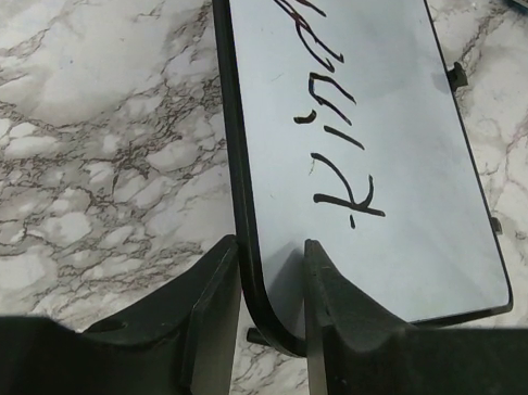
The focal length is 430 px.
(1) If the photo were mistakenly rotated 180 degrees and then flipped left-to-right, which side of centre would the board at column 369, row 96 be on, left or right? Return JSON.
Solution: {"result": "right"}
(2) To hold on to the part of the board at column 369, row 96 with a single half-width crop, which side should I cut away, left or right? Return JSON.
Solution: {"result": "left"}
